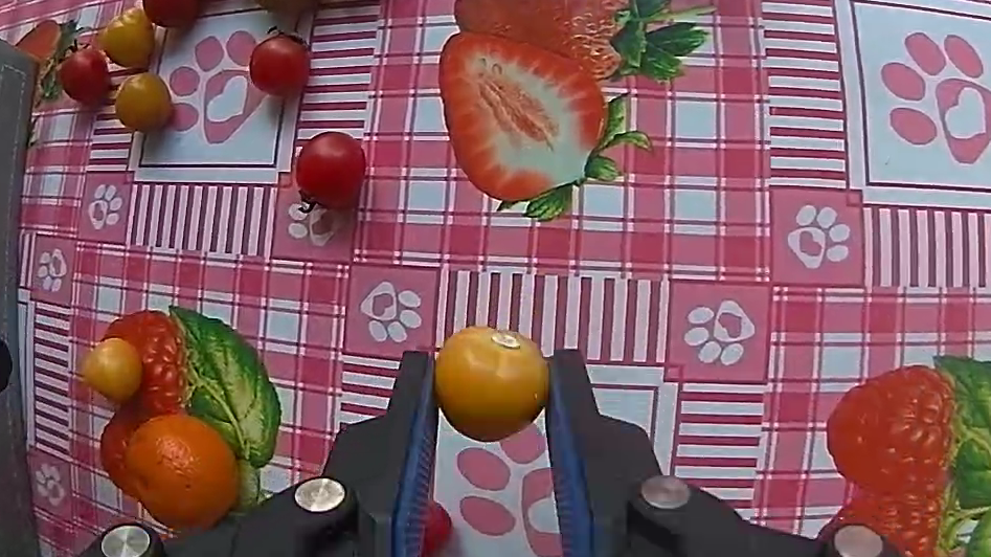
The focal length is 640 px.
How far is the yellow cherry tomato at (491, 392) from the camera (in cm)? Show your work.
Actual size ≈ 2.1 cm
Opposite edges: (491, 328), (491, 441)
Size in pixels = 441 − 328 = 113 px
Distance = focal length × actual size / size in pixels = 640 × 2.1 / 113 = 11.9 cm
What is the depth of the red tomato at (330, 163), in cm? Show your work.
Actual size ≈ 2.3 cm
Opposite edges: (320, 204), (339, 133)
Size in pixels = √((339 − 320)² + (204 − 133)²) = 73 px
Distance = focal length × actual size / size in pixels = 640 × 2.3 / 73 = 20.2 cm
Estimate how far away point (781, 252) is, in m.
0.174
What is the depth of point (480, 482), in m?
0.181
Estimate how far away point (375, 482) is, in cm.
8.0
